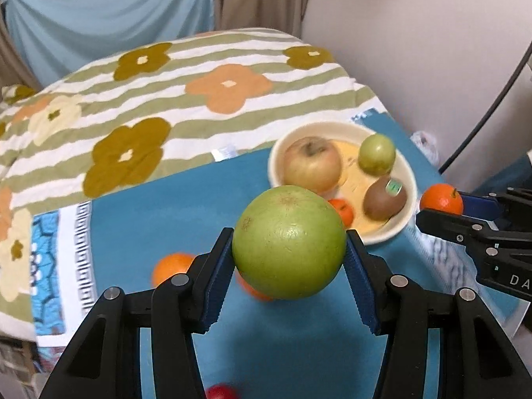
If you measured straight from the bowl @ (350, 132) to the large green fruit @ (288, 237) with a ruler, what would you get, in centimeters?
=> 30.7 cm
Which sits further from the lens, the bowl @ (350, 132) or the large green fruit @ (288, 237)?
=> the bowl
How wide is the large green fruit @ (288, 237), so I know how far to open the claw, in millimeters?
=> 48 mm
